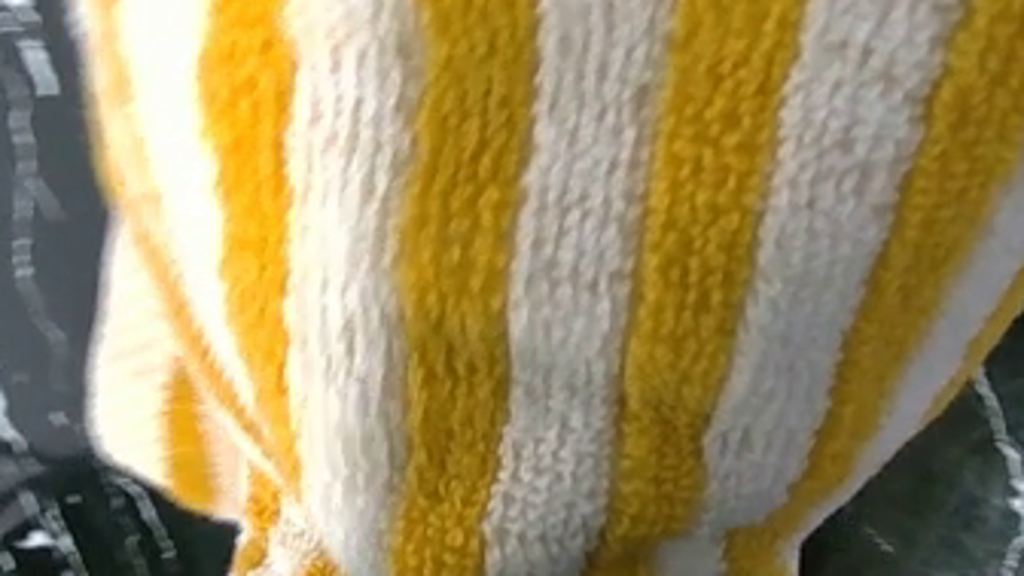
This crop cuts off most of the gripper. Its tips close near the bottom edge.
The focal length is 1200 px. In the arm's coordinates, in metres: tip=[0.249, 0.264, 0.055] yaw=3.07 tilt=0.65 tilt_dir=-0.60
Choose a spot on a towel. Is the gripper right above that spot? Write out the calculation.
Towel: at (620, 53)
Spot straight below the gripper: (735, 380)
Offset right in the picture ≈ 0.022 m (measured in the arm's xy plane; from this camera angle, the point appears left of the landing spot)
Offset up in the picture ≈ 0.071 m
Picture right, in the arm's axes = (cos(yaw), sin(yaw)) = (cos(3.07), sin(3.07)) = (-0.997, 0.072)
Picture up, in the arm's axes = (-sin(yaw), cos(yaw)) = (-0.072, -0.997)
Move = offset right × picture right + offset up × picture up = 0.022 × (-0.997, 0.072) + 0.071 × (-0.072, -0.997) = (-0.027, -0.069) m
New position = tip + move = (0.249, 0.264) + (-0.027, -0.069) = (0.222, 0.195) m
Distance to move = √((-0.027)² + (-0.069)²) = 0.074 m
Lined up (within 0.02 m)? 0.074 ≥ 0.02, so no
